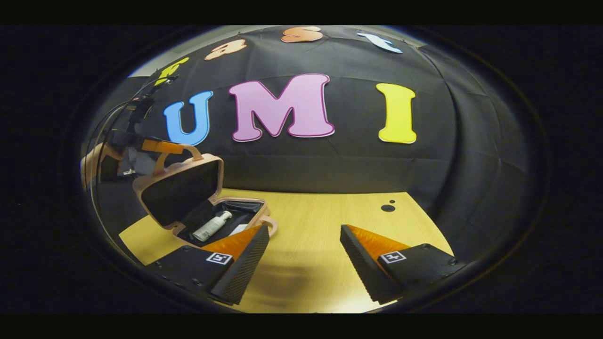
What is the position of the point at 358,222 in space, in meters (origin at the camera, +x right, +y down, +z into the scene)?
(0.187, 0.156, 0.428)

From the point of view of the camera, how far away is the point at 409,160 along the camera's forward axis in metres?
0.49

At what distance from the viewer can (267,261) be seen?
0.29 meters

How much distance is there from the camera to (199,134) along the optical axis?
47.3cm

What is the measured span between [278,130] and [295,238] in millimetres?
401

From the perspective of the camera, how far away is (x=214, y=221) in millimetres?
384

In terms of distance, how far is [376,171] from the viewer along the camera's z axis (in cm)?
53.8

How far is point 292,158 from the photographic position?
533mm

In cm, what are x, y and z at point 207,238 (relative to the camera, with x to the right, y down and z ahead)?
(-29.3, 20.4, 33.0)

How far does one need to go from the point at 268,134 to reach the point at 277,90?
192mm

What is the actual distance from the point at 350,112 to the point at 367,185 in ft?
1.17

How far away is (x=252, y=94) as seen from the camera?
388 mm

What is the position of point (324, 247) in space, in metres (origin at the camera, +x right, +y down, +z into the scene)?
(0.061, 0.201, 0.334)

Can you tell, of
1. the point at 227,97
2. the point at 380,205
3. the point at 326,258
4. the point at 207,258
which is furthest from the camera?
the point at 380,205

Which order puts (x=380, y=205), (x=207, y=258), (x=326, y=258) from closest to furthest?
1. (x=207, y=258)
2. (x=326, y=258)
3. (x=380, y=205)

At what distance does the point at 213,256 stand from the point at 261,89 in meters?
0.53

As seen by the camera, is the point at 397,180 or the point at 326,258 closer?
the point at 326,258

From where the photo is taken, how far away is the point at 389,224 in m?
0.40

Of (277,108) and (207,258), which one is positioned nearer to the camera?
(207,258)

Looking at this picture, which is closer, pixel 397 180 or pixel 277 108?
pixel 277 108

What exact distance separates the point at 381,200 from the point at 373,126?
34.4 cm

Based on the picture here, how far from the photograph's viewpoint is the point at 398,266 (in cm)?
5.0

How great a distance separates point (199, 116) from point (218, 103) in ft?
0.40
